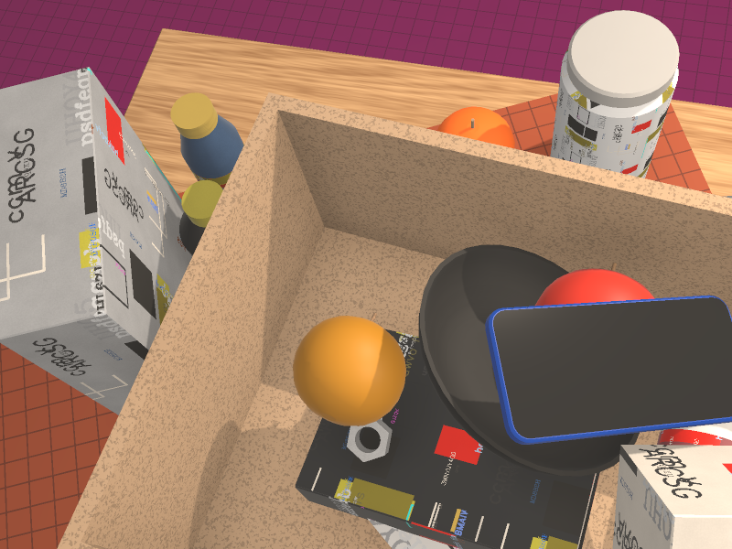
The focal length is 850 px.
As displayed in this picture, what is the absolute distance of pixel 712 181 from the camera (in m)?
0.663

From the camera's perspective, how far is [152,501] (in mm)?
515

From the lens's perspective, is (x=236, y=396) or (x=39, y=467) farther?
(x=39, y=467)

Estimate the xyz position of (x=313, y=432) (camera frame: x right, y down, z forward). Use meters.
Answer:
(-0.039, 0.116, 0.622)

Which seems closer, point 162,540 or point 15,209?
point 15,209

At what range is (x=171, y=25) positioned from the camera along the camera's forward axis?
2.022 meters

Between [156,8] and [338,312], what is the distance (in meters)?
1.621

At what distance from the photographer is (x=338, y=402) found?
0.508 meters

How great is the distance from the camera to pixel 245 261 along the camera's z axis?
553 mm

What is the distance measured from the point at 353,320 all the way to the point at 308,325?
137 millimetres

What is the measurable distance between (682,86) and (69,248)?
5.226 ft

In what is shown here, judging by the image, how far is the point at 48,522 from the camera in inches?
24.61

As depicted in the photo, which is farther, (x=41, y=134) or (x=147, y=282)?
(x=147, y=282)

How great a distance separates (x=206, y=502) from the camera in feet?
1.974

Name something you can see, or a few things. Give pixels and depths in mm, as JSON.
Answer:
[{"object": "phone", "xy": [611, 367], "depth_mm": 457}, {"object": "nut", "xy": [365, 452], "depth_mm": 550}, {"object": "box", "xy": [82, 236], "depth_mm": 459}, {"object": "jar", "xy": [615, 91], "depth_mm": 539}]

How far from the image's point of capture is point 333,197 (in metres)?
0.630

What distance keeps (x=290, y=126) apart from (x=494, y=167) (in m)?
0.138

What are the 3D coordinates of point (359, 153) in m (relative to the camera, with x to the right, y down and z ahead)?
(-0.004, -0.079, 0.553)
